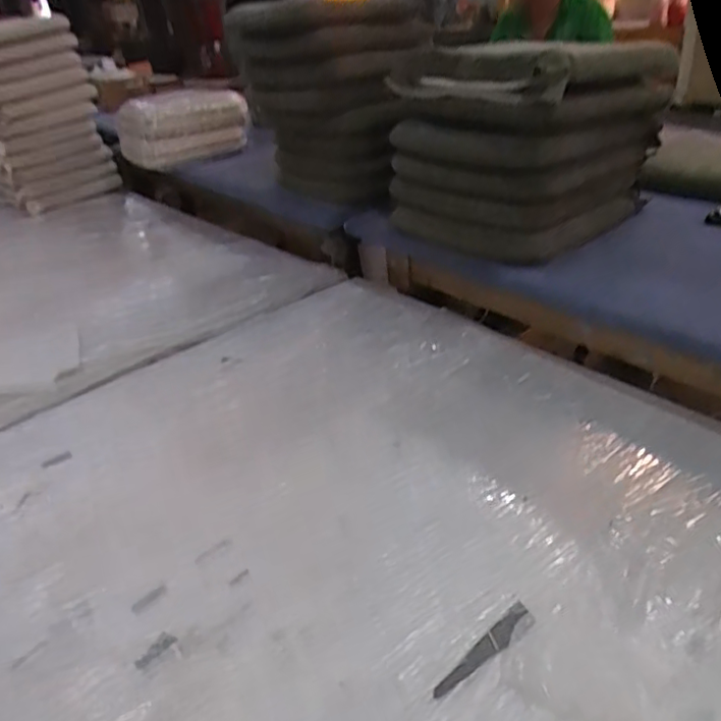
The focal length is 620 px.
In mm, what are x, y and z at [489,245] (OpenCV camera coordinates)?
(266, -237, 1287)

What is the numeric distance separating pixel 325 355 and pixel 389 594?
583mm

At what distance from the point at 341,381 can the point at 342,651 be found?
1.798 ft

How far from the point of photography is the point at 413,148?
53.97 inches

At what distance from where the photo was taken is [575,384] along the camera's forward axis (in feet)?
3.746

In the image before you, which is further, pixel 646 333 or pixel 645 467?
pixel 646 333

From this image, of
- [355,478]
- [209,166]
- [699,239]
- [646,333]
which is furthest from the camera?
[209,166]

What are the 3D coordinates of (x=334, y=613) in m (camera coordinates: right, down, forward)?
(-0.033, 0.321, 0.790)

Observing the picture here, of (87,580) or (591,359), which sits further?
(591,359)

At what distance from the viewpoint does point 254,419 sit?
44.33 inches

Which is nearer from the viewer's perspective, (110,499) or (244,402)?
(110,499)

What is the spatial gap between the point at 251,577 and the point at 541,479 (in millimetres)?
447

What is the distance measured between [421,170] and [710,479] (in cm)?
86.8

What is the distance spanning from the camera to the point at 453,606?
770mm

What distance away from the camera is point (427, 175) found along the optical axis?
54.96 inches

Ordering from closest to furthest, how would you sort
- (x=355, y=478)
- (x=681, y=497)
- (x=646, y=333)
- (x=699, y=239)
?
1. (x=681, y=497)
2. (x=355, y=478)
3. (x=646, y=333)
4. (x=699, y=239)

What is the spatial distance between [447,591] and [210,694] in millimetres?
306

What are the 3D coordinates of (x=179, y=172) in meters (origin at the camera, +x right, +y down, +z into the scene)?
(-0.648, -0.673, 2.234)

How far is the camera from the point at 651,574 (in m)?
0.770

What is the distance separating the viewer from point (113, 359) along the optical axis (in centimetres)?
138.7

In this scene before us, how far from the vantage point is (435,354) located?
4.079 feet

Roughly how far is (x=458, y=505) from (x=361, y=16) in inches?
37.14

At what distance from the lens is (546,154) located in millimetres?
1144
